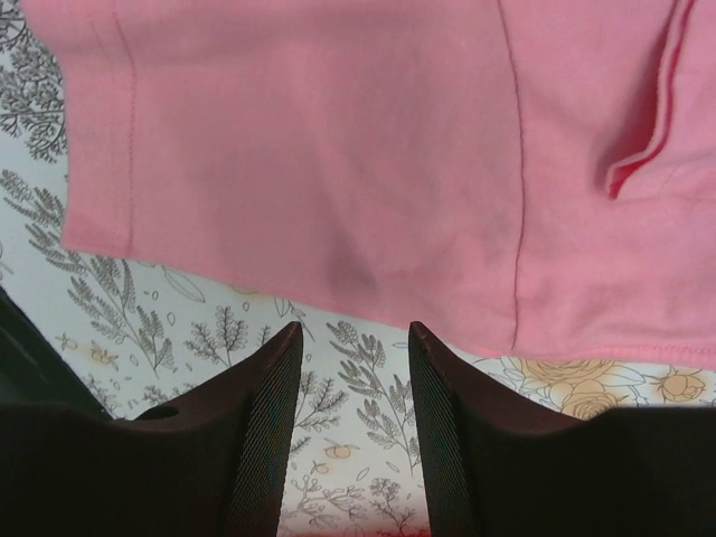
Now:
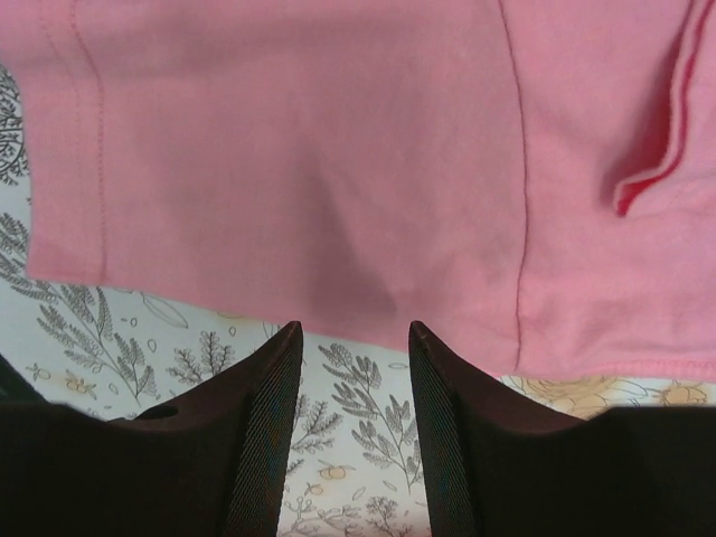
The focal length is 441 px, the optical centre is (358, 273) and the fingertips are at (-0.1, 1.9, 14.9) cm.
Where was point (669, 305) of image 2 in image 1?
[664, 290]
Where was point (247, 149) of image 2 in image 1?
[265, 132]
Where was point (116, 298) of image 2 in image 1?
[140, 271]
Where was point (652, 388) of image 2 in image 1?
[650, 375]
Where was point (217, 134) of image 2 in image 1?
[237, 118]
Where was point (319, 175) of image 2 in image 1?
[330, 157]
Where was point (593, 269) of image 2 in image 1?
[588, 251]
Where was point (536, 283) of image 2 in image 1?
[533, 264]
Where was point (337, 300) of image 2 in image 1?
[344, 277]
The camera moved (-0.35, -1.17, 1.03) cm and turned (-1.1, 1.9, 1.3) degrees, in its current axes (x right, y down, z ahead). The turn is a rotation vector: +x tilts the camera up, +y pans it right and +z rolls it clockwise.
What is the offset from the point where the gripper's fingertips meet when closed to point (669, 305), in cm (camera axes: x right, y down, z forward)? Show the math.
Same point in image 1: (664, 290)
Lens distortion: small
Without the rotation = (664, 290) rotated by (1.1, -1.9, -1.3) degrees = (643, 275)
Parallax in y = 275 − 305 = -30 px
Pixels from centre = 275 − 273 = 2 px
Depth = (focal length × move down − pixels from centre × move ahead) ÷ parallax = (441 × (-1.17) − 2 × 1.03) ÷ (-30) = (-515.97 − 2.06) ÷ (-30) = -518.03 ÷ (-30) = 17.3 cm
Right of the camera ≈ 12.4 cm
Down from the camera ≈ 1.3 cm
Offset = (right, down, depth) − fingertips = (12.4, 1.3, 17.3) − (-0.1, 1.9, 14.9) = (12.5, -0.6, 2.4) cm
If I closed now, would that point be between the fingertips? no
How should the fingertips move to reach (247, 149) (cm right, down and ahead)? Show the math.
Same point in image 1: (265, 132)
Lens distortion: small
Without the rotation = (265, 132) rotated by (1.1, -1.9, -1.3) degrees = (246, 124)
Parallax in y = 124 − 149 = -25 px
Pixels from centre = 124 − 273 = -149 px
Depth = (focal length × move down − pixels from centre × move ahead) ÷ parallax = (441 × (-1.17) − (-149) × 1.03) ÷ (-25) = (-515.97 − (-153.47)) ÷ (-25) = -362.5 ÷ (-25) = 14.5 cm
Right of the camera = (x − centre x) × depth ÷ focal length = (247 − 358) × 14.5 ÷ 441 = -3.6 cm
Down from the camera = (y − centre y) × depth ÷ focal length = (149 − 273) × 14.5 ÷ 441 = -4.1 cm
Offset = (right, down, depth) − fingertips = (-3.6, -4.1, 14.5) − (-0.1, 1.9, 14.9) = (-3.5, -6.0, -0.4) cm
If I closed now, would that point be between the fingertips? no
